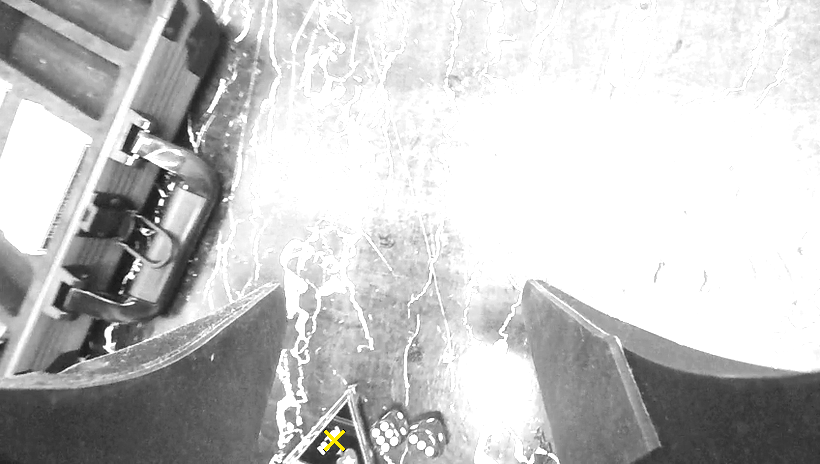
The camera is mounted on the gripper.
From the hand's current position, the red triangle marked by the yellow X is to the left.
